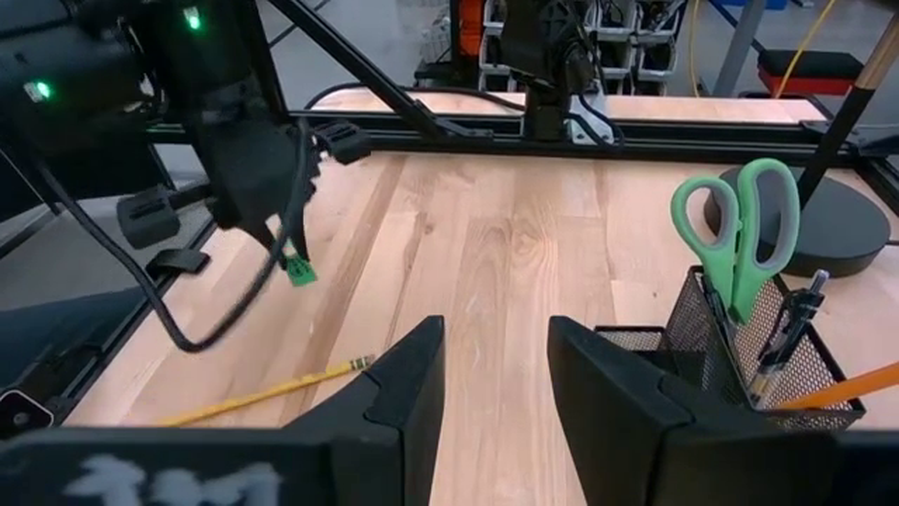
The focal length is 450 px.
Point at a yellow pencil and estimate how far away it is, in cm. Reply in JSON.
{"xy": [335, 371], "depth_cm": 35.9}
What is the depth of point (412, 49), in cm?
304.9
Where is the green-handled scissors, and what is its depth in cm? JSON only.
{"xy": [738, 274], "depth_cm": 27.6}
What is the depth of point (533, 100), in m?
0.546
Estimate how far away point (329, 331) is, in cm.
38.9
